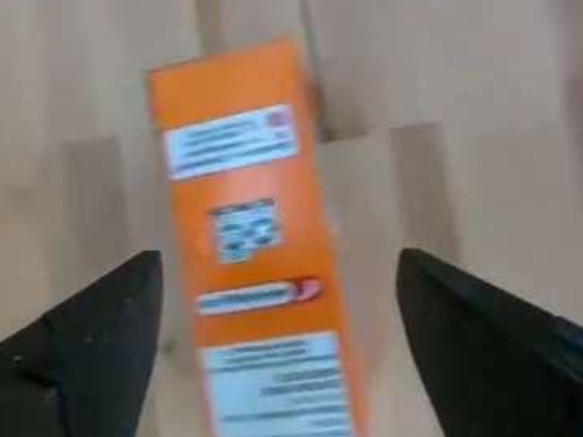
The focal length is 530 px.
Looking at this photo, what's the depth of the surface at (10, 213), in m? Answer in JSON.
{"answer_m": 0.234}

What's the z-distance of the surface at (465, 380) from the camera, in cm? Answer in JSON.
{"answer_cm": 8.6}

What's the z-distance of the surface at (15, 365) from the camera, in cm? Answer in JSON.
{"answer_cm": 6.1}

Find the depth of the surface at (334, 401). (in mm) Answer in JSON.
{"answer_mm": 140}

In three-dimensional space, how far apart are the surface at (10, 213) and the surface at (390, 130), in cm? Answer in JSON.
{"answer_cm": 17.1}

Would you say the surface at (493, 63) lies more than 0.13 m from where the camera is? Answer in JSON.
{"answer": true}

